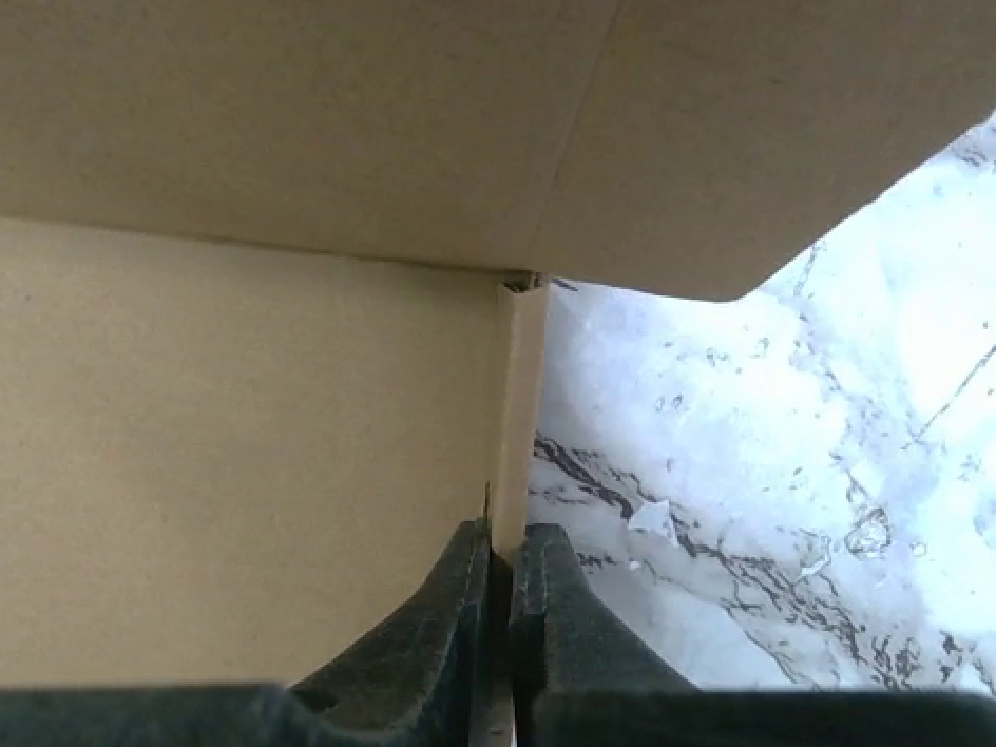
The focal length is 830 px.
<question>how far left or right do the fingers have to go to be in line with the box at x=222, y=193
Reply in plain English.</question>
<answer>The lateral move that lines the hand up with the box at x=222, y=193 is 3.6 cm left.</answer>
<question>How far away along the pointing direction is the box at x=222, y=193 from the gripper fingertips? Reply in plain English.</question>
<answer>Looking down the gripper's axis, the fingertips are behind the box at x=222, y=193 by 1.3 cm.</answer>
